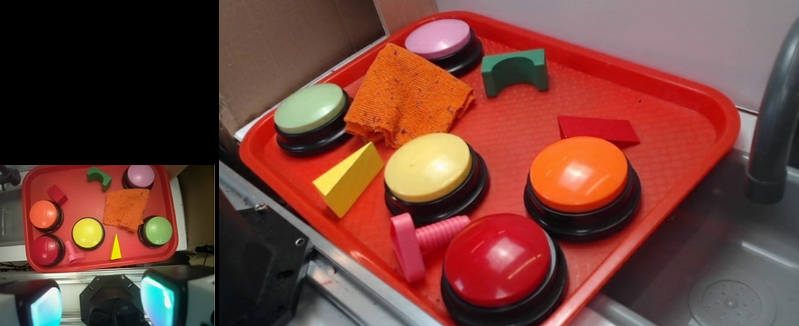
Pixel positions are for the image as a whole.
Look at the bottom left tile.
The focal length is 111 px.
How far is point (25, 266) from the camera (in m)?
0.298
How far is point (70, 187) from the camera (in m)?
0.293
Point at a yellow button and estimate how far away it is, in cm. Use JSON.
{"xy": [88, 233], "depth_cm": 26.6}
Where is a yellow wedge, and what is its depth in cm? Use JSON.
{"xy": [115, 249], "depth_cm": 27.7}
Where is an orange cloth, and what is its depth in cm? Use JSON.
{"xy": [126, 208], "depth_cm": 27.3}
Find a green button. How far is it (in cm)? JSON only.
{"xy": [157, 230], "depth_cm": 26.8}
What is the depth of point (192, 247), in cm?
30.4
